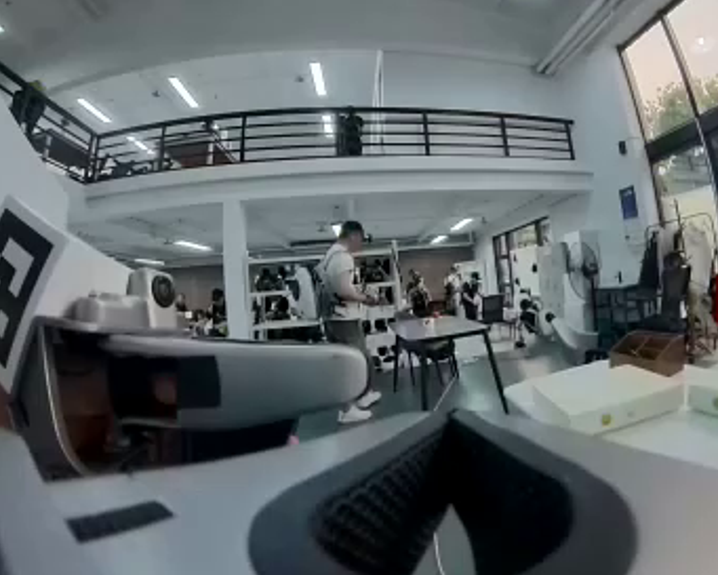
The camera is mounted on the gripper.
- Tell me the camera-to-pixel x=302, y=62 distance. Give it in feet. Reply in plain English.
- About 16.9 feet from the camera.
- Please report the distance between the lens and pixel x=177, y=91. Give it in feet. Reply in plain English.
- Somewhere near 19.0 feet.
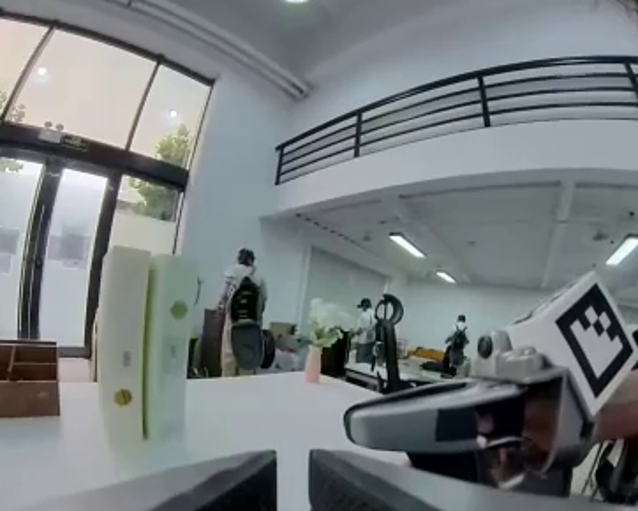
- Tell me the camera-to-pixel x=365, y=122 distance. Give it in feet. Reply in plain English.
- About 11.2 feet from the camera.
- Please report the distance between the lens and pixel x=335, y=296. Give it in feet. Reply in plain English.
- Somewhere near 18.2 feet.
